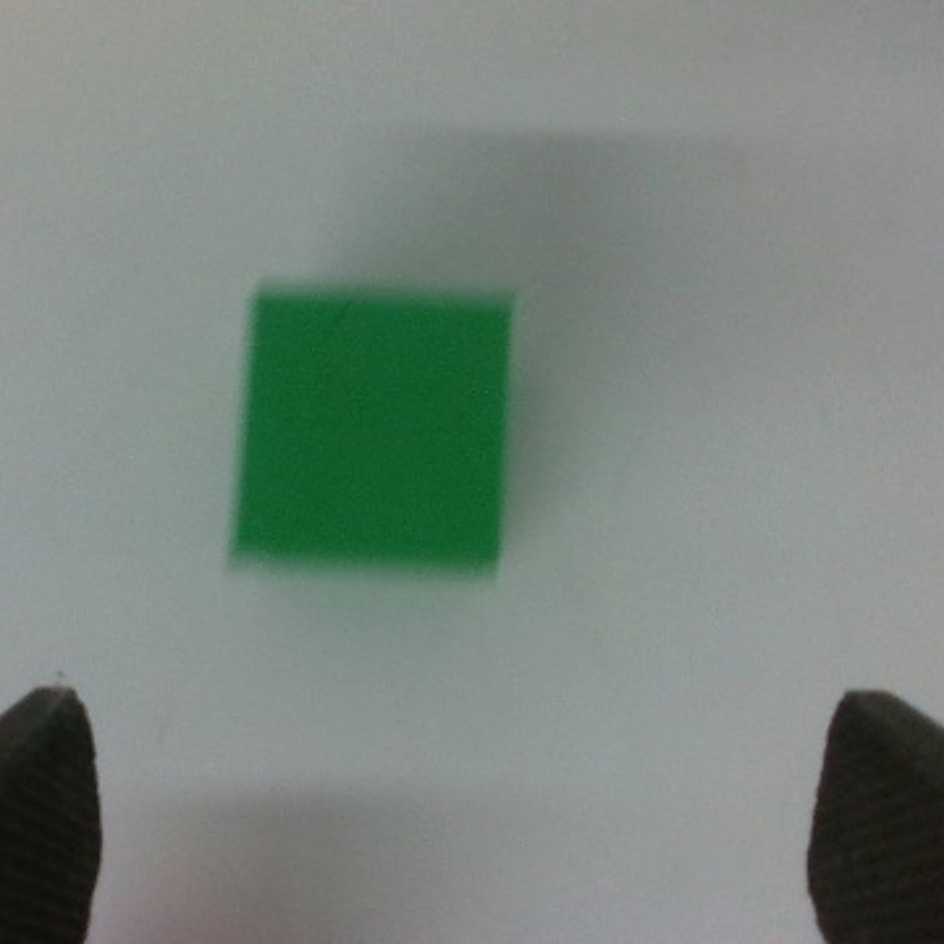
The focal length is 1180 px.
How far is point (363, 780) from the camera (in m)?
0.258
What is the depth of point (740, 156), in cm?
27.0
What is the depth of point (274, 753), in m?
0.258
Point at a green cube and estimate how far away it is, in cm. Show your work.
Location: (376, 394)
Endpoints: (366, 563), (380, 288)
Size in pixels = √((380 − 366)² + (563 − 288)²) = 275 px
Real size ≈ 4.9 cm
Distance from the camera = focal length × real size ÷ size in pixels = 1180 × 4.9 ÷ 275 = 21.0 cm
